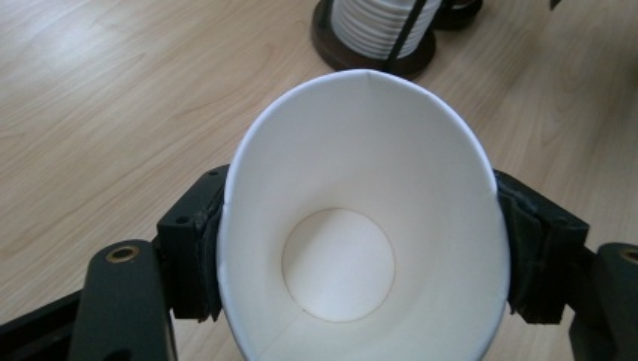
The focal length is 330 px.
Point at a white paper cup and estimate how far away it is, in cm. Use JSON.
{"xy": [364, 253], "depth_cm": 14.1}
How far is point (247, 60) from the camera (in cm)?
25.0
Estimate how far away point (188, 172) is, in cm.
20.2
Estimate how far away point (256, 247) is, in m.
0.096
